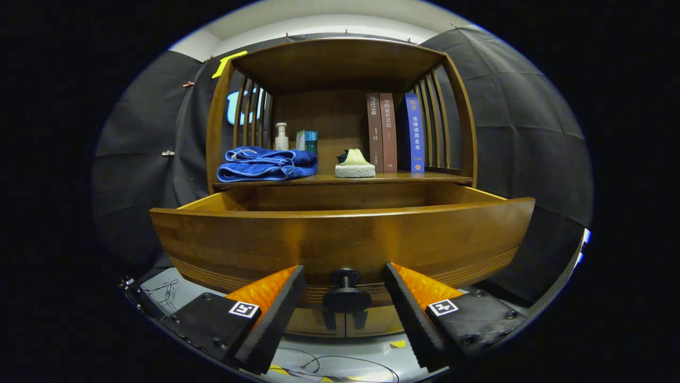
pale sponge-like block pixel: (355, 169)
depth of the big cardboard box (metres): not in view
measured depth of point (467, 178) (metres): 0.28
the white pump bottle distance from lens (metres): 0.48
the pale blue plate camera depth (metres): pale blue plate not found
